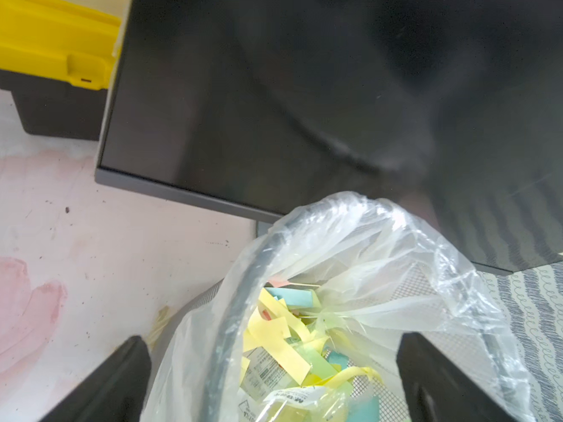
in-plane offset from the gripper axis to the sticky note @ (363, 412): right 8.6 cm, then down 21.9 cm
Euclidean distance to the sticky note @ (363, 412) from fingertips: 25.4 cm
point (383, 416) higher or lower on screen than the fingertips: lower
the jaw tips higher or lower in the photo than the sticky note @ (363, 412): higher
